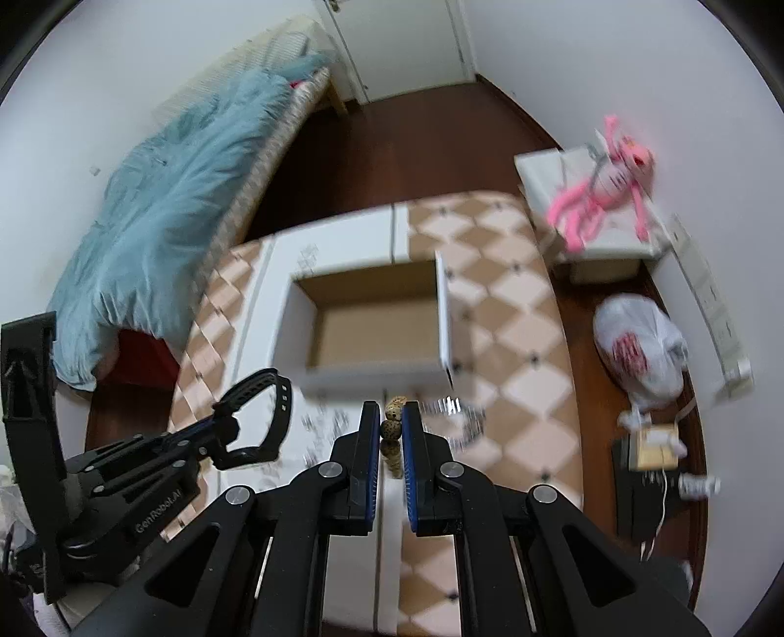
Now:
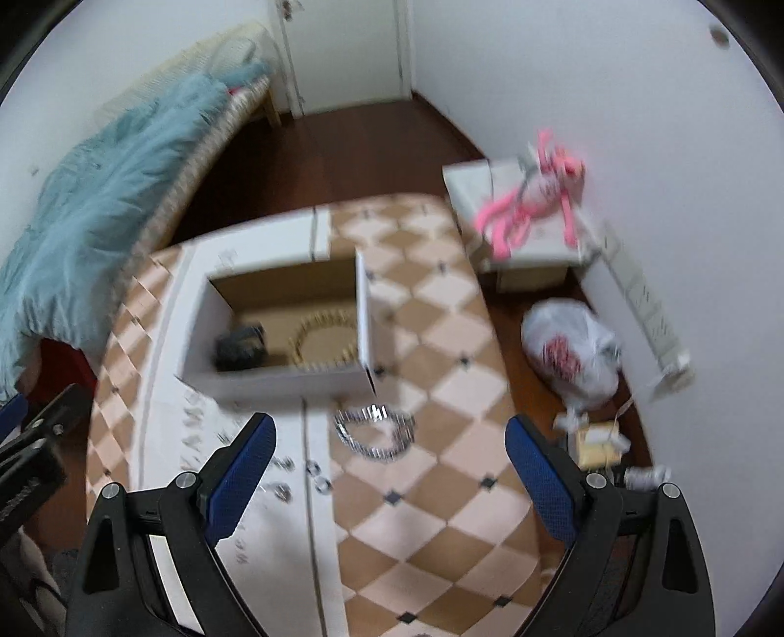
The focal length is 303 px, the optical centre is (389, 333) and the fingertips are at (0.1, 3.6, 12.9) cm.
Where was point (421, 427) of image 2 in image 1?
[491, 421]
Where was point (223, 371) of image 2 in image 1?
[309, 363]
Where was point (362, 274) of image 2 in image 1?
[442, 276]
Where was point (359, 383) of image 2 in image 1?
[437, 377]
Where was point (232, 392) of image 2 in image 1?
[319, 382]
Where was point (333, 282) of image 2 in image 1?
[414, 283]
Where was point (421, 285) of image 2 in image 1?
[496, 283]
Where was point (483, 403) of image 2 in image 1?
[549, 401]
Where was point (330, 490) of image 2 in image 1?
[402, 474]
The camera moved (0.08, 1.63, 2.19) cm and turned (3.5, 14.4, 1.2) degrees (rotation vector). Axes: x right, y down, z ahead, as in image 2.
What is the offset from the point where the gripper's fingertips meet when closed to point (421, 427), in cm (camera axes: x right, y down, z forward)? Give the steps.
In image 1: (491, 421)
Lens distortion: small
With the camera's turn undone = (491, 421) rotated by (-3.5, -14.4, -1.2) degrees = (414, 435)
Parallax in y = 435 − 427 = 8 px, too small to triangulate
Depth by eye ≈ 26.4 cm
Right of the camera ≈ 2.9 cm
Down from the camera ≈ 8.5 cm
Offset = (right, down, depth) − fingertips = (2.9, 8.5, 26.4) − (0.1, 3.6, 12.9) = (2.8, 4.9, 13.5) cm
Between the fingers? no
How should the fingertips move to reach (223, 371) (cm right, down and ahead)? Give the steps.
In image 1: (309, 363)
Lens distortion: too large to triangulate
Depth by eye ≈ 29.5 cm
Right of the camera ≈ -18.3 cm
Down from the camera ≈ 4.2 cm
Offset = (right, down, depth) − fingertips = (-18.3, 4.2, 29.5) − (0.1, 3.6, 12.9) = (-18.4, 0.6, 16.6) cm
Between the fingers? no
